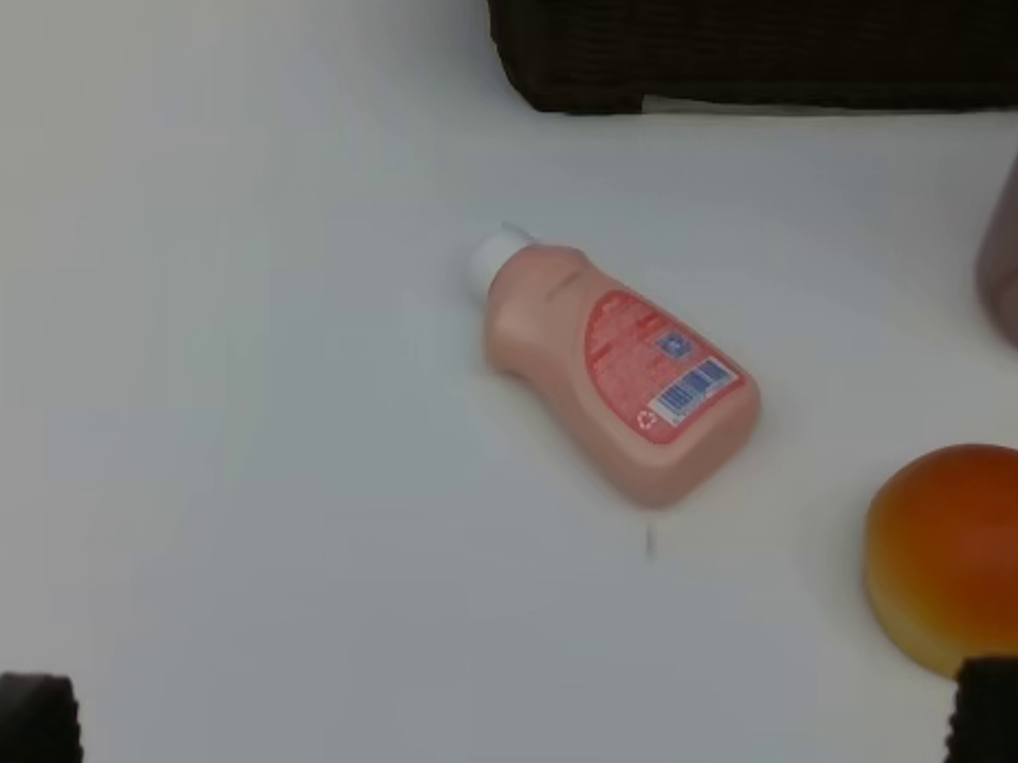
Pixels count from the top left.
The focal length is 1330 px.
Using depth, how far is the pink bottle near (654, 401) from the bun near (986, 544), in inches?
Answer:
From the pink bottle near (654, 401) to the bun near (986, 544) it is 4.0 inches.
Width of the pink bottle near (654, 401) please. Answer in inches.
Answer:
To fit around the pink bottle near (654, 401), the fingers should spread 1.8 inches.
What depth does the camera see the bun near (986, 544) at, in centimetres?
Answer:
Measured from the camera, the bun near (986, 544) is 36.5 centimetres away.
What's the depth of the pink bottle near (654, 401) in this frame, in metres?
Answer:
Seen from the camera, the pink bottle near (654, 401) lies at a depth of 0.408 metres.
